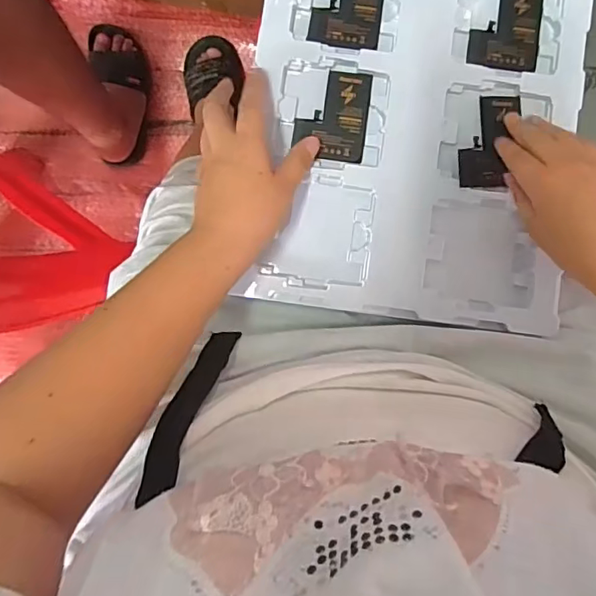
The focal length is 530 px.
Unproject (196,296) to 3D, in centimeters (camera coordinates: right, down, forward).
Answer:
(-6.1, -0.4, 34.4)

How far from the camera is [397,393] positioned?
34.8 cm

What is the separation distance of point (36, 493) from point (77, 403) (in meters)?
0.042

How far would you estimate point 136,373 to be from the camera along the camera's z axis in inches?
12.68

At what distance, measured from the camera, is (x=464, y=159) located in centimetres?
41.5

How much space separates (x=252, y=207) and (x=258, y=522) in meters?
0.212

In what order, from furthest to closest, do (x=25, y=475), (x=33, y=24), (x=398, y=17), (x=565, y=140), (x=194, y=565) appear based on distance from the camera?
(x=33, y=24)
(x=398, y=17)
(x=565, y=140)
(x=25, y=475)
(x=194, y=565)

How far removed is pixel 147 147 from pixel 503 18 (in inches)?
28.38

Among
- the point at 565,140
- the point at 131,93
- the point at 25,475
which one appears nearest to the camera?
the point at 25,475

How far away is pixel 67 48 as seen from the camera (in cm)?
69.6

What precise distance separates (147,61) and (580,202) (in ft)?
2.800

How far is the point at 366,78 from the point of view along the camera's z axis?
417 mm

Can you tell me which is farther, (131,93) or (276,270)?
(131,93)

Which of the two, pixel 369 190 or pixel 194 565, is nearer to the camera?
pixel 194 565

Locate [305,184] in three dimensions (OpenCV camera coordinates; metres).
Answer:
(0.008, -0.098, 0.434)

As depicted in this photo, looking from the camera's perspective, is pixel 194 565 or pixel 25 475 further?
pixel 25 475

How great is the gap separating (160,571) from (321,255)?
0.281m

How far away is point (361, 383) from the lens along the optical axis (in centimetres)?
35.8

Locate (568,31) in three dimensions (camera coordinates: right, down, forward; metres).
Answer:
(0.233, -0.228, 0.395)

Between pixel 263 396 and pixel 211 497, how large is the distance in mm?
134

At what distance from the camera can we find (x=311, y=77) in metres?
0.419

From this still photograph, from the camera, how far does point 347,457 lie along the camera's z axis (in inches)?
9.80

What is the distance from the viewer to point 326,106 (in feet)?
1.390
